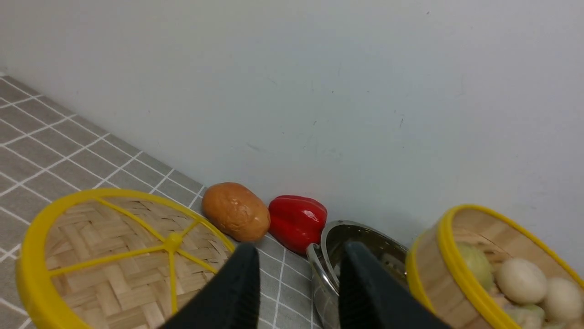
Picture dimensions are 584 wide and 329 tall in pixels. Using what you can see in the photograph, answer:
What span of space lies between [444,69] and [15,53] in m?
0.532

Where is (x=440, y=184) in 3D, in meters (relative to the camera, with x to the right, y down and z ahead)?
(0.208, 0.021, 0.587)

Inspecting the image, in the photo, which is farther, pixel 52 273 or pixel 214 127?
pixel 214 127

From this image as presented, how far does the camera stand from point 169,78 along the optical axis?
520mm

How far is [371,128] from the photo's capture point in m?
0.545

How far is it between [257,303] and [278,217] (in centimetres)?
45.4

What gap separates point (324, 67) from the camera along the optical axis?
1.673ft

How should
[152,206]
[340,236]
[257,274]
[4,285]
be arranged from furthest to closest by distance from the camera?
[340,236] → [152,206] → [4,285] → [257,274]

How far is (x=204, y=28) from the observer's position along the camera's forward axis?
0.493 m

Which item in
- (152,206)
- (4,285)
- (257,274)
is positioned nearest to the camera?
(257,274)

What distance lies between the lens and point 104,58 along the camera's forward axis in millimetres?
512

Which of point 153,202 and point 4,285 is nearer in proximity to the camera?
point 4,285

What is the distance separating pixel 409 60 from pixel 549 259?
284mm

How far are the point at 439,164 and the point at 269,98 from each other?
0.824 feet

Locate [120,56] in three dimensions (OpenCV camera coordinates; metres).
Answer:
(-0.215, -0.139, 0.511)

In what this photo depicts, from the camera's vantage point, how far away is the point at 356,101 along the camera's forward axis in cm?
52.8

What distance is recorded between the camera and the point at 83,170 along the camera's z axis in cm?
44.8

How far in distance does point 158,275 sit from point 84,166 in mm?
185

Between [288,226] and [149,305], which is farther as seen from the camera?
[288,226]

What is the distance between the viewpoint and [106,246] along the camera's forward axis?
34.4 centimetres

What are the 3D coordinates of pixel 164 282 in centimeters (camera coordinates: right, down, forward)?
(-10.8, 9.4, 34.4)

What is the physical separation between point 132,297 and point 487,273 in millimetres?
348

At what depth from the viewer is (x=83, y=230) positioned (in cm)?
34.9
